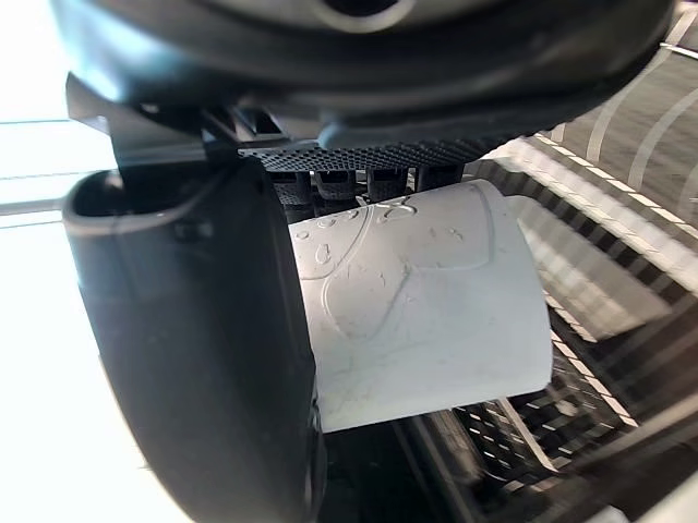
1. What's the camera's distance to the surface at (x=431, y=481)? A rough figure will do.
approx. 10 inches
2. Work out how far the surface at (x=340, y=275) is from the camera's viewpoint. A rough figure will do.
approx. 3 inches
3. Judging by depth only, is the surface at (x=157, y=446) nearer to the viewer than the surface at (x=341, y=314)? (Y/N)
Y
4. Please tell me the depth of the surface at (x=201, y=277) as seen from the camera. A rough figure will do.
approx. 2 inches
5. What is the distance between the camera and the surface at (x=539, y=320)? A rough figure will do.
approx. 3 inches
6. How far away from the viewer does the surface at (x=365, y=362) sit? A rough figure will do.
approx. 3 inches
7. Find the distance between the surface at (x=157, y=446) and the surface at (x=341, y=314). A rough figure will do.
approx. 2 inches
